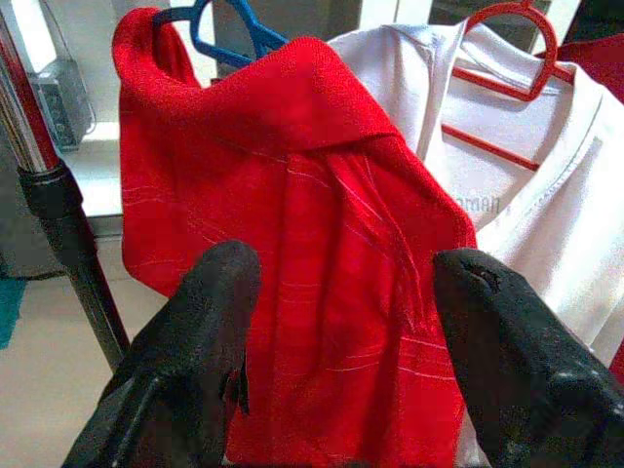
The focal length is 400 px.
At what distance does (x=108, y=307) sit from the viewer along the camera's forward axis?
1.307ft

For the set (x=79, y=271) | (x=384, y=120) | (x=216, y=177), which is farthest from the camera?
(x=79, y=271)

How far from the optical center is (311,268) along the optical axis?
0.852 feet

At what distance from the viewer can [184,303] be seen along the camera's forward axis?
0.072 m

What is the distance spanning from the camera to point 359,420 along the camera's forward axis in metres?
0.289

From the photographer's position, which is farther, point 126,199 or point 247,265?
point 126,199

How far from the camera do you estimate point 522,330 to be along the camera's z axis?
0.213 ft

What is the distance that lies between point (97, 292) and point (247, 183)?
0.752 feet

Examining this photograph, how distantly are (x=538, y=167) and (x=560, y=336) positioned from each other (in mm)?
281

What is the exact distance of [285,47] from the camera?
0.190 meters

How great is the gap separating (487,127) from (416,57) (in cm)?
8.1

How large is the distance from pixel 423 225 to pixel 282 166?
0.087m

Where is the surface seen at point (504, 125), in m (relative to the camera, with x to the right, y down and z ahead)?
(0.155, -0.088, 0.317)

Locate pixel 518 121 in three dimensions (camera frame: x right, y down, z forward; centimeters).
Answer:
(16.3, -9.0, 31.3)

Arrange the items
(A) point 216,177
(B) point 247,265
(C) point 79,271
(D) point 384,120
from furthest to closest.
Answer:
(C) point 79,271
(A) point 216,177
(D) point 384,120
(B) point 247,265

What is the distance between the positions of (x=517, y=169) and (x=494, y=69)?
0.080 meters

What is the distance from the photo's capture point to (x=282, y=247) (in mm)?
258

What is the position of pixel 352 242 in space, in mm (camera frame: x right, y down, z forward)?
(23, 5, 229)

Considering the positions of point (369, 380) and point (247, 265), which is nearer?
point (247, 265)

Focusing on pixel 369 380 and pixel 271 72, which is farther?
pixel 369 380

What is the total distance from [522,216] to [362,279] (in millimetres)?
151

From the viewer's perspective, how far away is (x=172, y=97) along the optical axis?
224 millimetres

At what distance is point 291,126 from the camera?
20.5 centimetres
